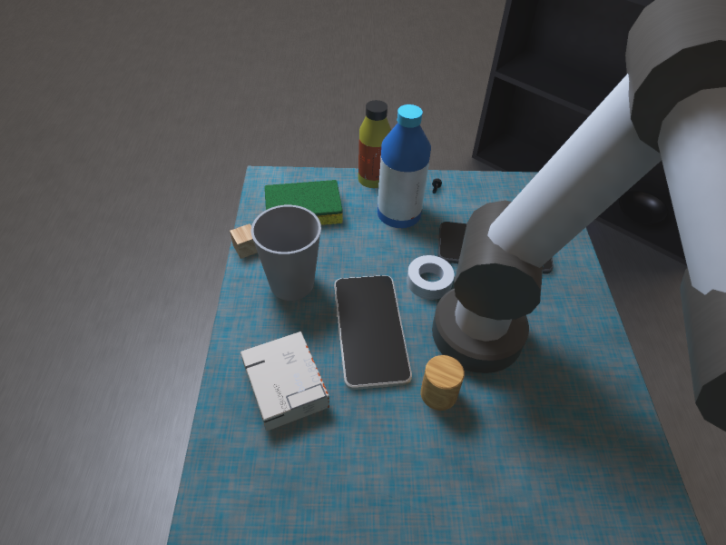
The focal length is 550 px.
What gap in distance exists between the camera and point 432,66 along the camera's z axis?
2260mm

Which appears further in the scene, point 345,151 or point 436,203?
point 345,151

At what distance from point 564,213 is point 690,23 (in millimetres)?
160

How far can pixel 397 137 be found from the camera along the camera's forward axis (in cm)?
68.5

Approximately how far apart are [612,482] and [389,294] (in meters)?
0.314

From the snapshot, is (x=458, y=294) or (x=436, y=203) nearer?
(x=458, y=294)

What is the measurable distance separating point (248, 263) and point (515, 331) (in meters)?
0.350

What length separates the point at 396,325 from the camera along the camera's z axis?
659 mm

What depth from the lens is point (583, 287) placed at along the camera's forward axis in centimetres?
71.7

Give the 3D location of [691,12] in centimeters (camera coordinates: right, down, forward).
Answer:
(21.2, -16.8, 35.5)

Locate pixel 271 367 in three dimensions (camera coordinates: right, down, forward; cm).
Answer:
(-9.8, 10.2, 59.5)

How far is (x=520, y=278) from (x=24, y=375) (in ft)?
4.047

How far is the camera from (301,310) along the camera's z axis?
680mm

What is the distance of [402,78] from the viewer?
2.192 metres

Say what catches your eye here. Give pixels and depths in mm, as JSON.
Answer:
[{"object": "phone", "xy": [371, 333], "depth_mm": 650}, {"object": "bottle", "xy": [372, 143], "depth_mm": 772}, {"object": "box", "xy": [285, 381], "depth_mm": 584}, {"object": "sponge", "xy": [309, 198], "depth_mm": 777}]

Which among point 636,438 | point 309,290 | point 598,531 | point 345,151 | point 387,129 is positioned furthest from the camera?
point 345,151

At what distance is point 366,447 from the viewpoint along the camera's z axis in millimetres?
567

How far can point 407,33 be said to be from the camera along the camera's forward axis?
8.022ft
